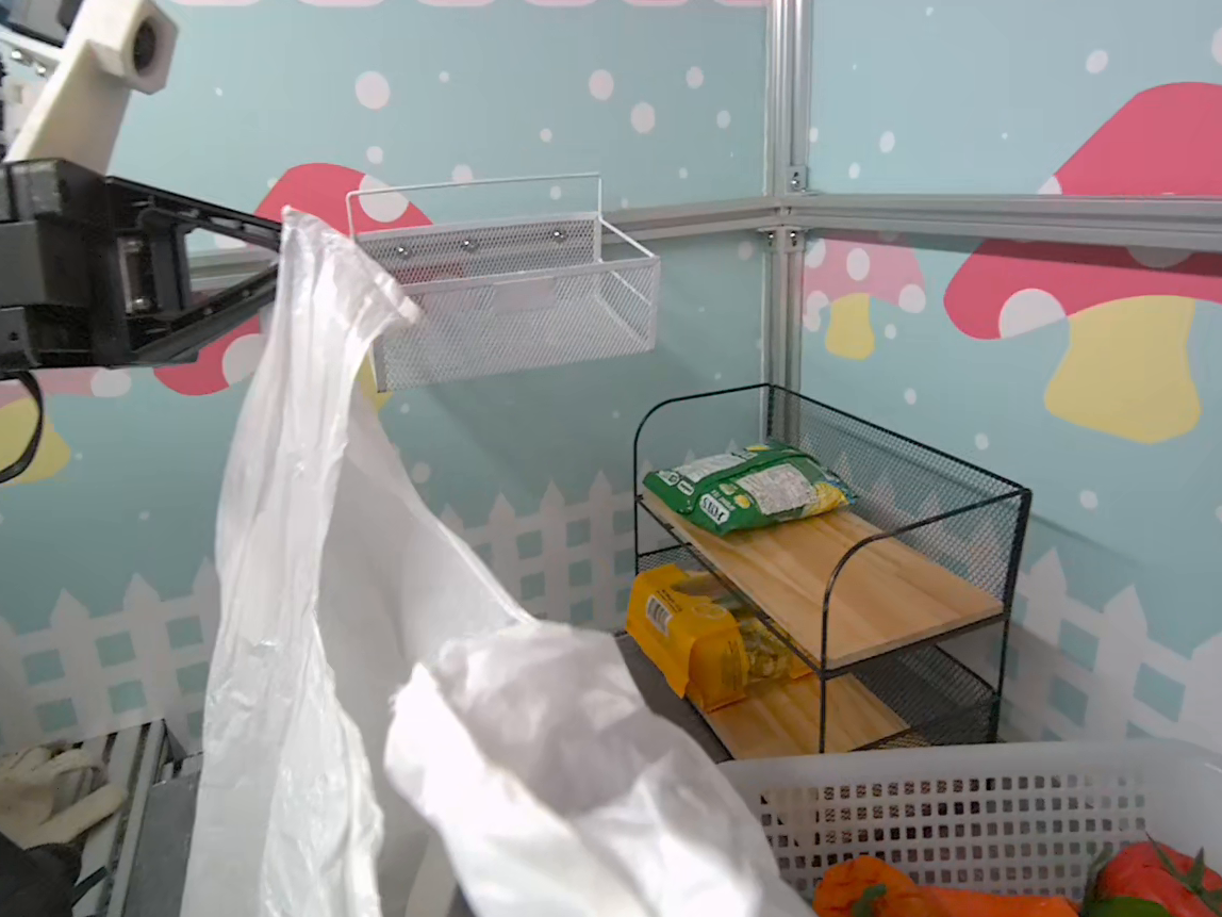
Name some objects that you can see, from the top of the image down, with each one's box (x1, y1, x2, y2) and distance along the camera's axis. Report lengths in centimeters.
1. green snack package: [644, 444, 854, 534]; 65.1 cm
2. yellow snack package: [626, 564, 812, 711]; 64.1 cm

